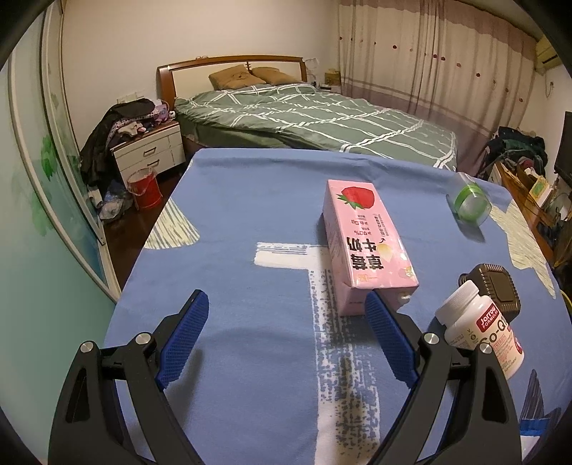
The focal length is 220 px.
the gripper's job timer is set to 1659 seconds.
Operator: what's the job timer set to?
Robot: 1659 seconds
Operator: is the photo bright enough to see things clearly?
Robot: yes, bright and fairly clear
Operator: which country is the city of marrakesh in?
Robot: morocco
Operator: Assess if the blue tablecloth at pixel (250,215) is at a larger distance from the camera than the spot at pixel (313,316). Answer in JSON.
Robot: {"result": true}
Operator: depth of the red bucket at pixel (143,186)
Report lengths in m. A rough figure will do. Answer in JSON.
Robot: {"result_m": 1.30}
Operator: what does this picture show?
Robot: a gripper reaching over a blue-covered table with a pink carton and a few other items on it, in a bedroom.
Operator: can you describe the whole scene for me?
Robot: two dark gripper fingers hang over a table with a blue cover, where a pink carton with a strawberry on it stands near a white and red container and a small dark item. behind the table there's a bed with a green patterned cover and brown pillows. a curtained window, a white bedside cabinet and a red bucket are also in the room.
